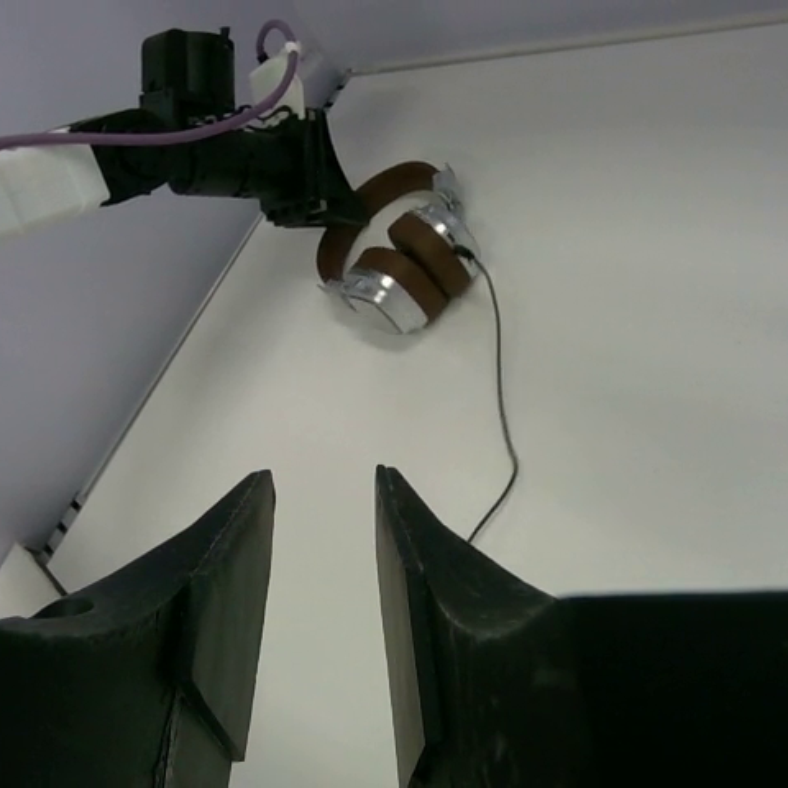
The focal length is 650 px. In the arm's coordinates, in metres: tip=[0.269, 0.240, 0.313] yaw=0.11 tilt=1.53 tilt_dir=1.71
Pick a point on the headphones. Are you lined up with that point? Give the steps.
Headphones: pixel (403, 286)
Going straight down, the gripper lands at: (640, 706)
Error right in the image ≈ -0.082 m
Error up in the image ≈ 0.304 m
Image right, in the arm's axes = (cos(yaw), sin(yaw)) = (cos(0.11), sin(0.11)) = (0.994, 0.110)
Image up, in the arm's axes = (-sin(yaw), cos(yaw)) = (-0.110, 0.994)
Move = error right * image right + error up * image up = -0.082 * (0.994, 0.110) + 0.304 * (-0.110, 0.994) = (-0.115, 0.293) m
Goal = tip + move = (0.269, 0.240) + (-0.115, 0.293) = (0.154, 0.533) m
Length of the move = sqrt((-0.115)^2 + 0.293^2) = 0.315 m
Lined up (within 0.02 m)? 0.315 >= 0.02, so no
